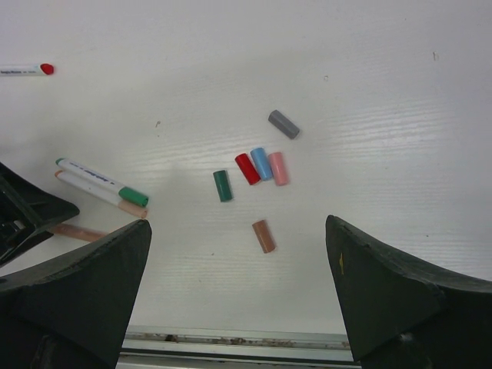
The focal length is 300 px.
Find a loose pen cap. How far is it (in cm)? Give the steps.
Pixel: (262, 165)
Opposite edges: (256, 147), (266, 180)
Span in pixels = sqrt((266 - 256)^2 + (180 - 147)^2) = 34 px
Actual span: about 3.2 cm
Distance = focal length * actual span / span in pixels = 300 * 3.2 / 34 = 28.2 cm
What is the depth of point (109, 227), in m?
0.338
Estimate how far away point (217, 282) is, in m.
0.308
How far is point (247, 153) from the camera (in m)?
0.300
